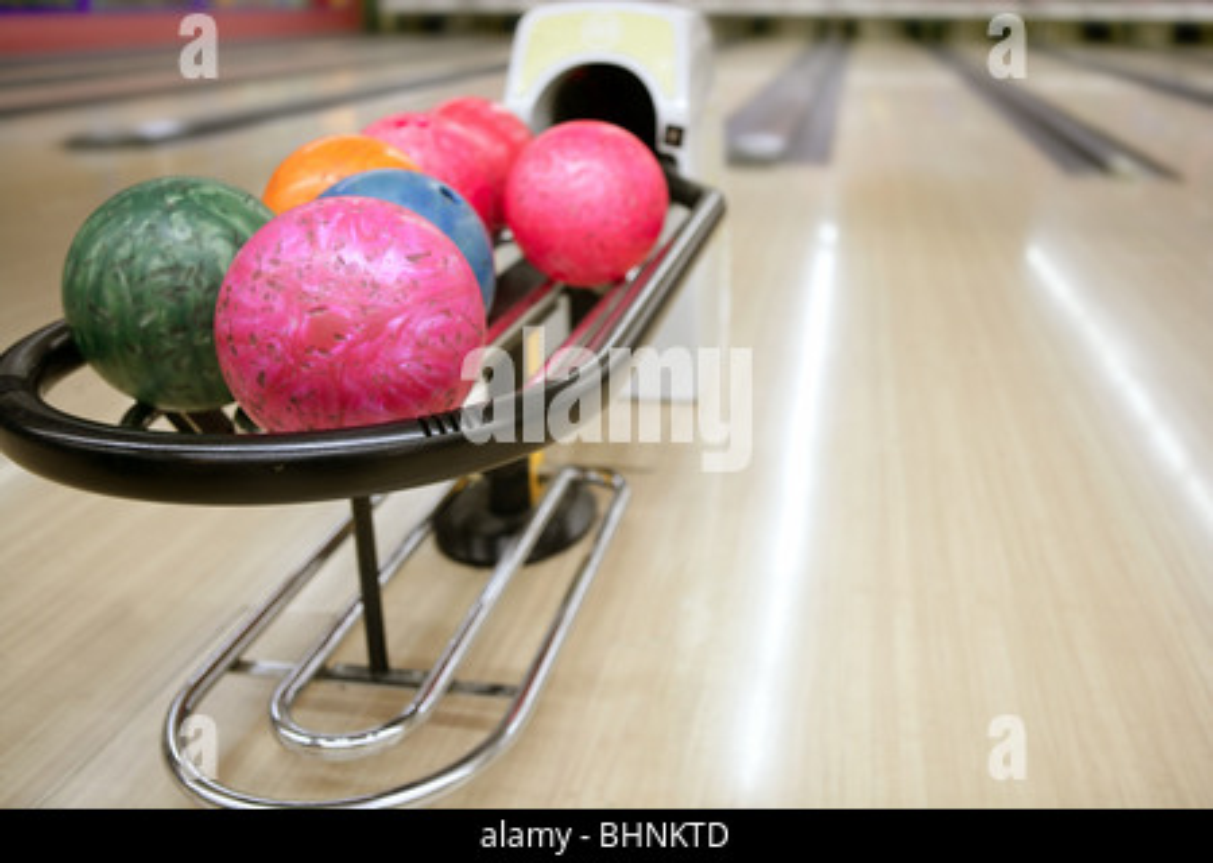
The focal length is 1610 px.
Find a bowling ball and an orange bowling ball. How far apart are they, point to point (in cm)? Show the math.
Bowling ball: at (346, 316), depth ≈ 142.4 cm
Orange bowling ball: at (327, 168), depth ≈ 176.3 cm
Difference across the image ≈ 20.1 cm
Depth difference = 176.3 - 142.4 = 33.9 cm
Straight-line distance = sqrt(difference across the image^2 + depth difference^2) = sqrt(20.1^2 + 33.9^2) = 39.4 cm
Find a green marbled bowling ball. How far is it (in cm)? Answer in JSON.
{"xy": [157, 287], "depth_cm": 148.2}
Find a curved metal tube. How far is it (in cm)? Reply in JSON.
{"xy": [438, 683], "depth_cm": 167.8}
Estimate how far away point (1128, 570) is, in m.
2.02
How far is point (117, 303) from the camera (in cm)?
147.8
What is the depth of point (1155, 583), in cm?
198.8
